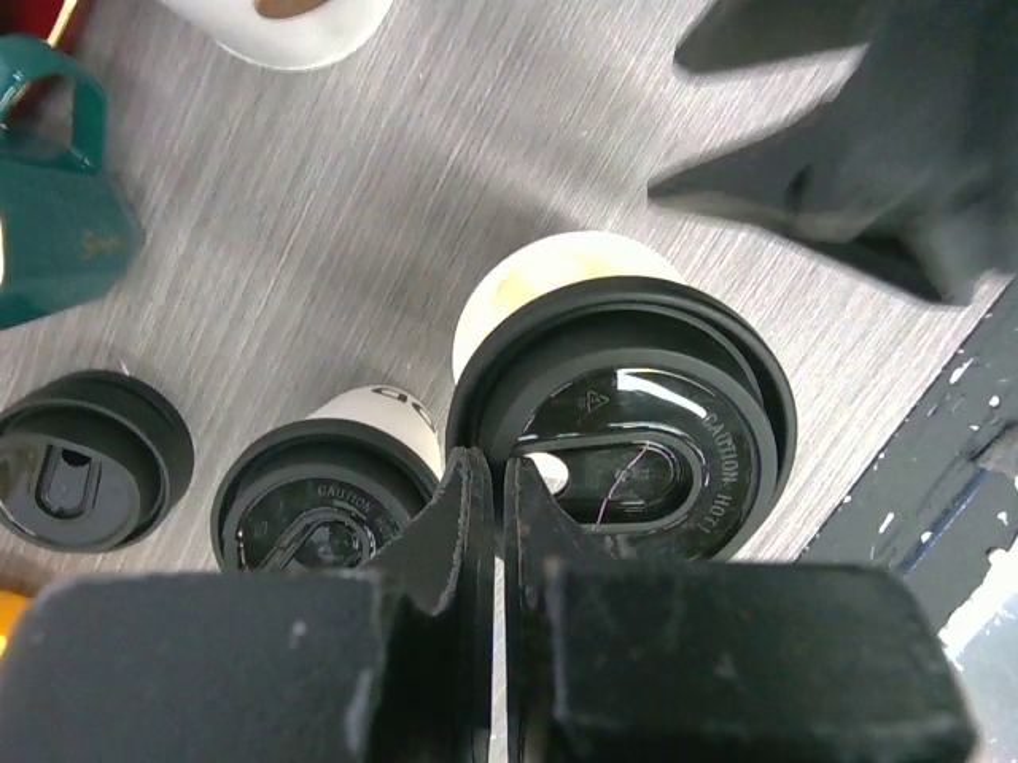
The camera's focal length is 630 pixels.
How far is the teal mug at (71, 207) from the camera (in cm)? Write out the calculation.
Actual size ≈ 9.5 cm
Opposite edges: (71, 59), (71, 307)
Size in pixels = 307 - 59 = 248 px
Distance from the camera = focal length × actual size / size in pixels = 630 × 9.5 / 248 = 24.1 cm
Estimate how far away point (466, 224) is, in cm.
31.1
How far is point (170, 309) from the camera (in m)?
0.32
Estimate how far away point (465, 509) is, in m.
0.10
